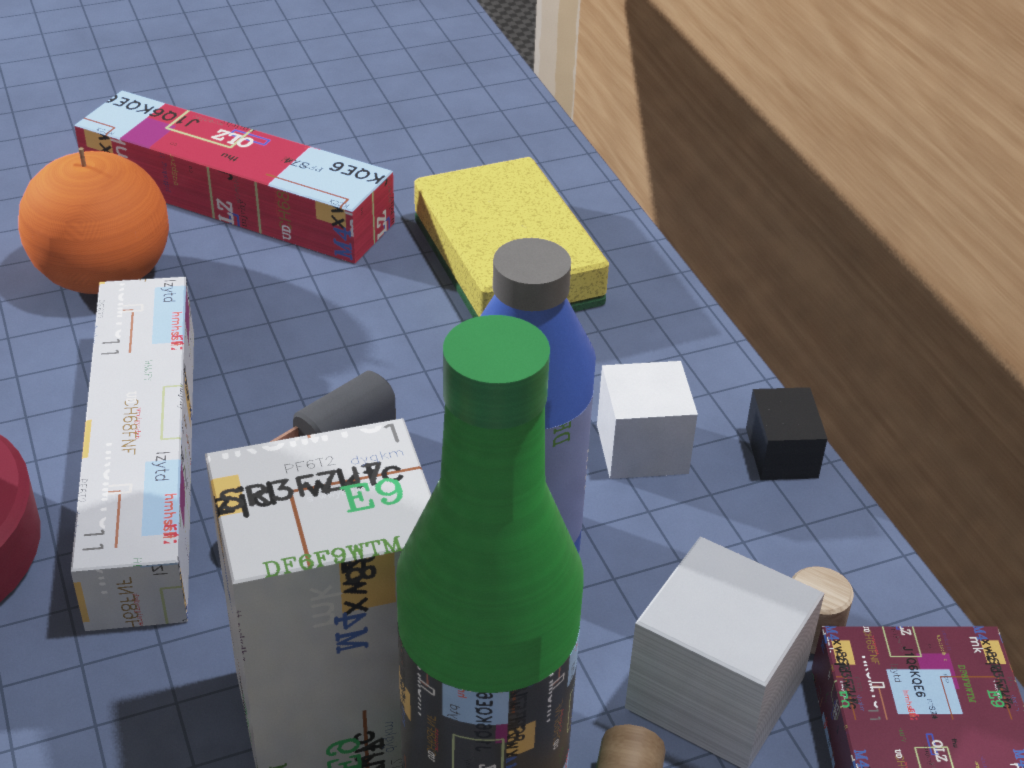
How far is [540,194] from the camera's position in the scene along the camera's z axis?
0.84m

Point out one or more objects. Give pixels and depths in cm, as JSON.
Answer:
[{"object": "cube", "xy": [722, 651], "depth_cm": 56.9}]

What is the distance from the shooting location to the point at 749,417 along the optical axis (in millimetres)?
736

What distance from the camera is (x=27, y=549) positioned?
0.65m

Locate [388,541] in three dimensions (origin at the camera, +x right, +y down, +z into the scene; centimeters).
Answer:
(-4.2, 5.3, 51.1)

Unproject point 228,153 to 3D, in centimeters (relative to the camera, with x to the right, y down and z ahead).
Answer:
(-16.0, -13.0, 85.3)

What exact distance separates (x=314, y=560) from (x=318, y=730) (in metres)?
0.09

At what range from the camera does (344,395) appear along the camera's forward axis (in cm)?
70.2

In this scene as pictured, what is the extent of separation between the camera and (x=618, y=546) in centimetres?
68.3

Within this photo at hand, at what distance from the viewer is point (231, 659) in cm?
62.8

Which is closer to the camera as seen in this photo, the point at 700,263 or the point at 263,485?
the point at 263,485

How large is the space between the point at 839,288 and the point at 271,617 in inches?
31.31

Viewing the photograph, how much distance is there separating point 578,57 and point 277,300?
880mm

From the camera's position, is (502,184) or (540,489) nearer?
(540,489)

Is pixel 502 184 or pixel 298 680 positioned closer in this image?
pixel 298 680

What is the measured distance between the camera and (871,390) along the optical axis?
120.1 centimetres

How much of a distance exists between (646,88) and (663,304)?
2.290 feet

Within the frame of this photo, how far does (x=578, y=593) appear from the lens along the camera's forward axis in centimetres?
47.7
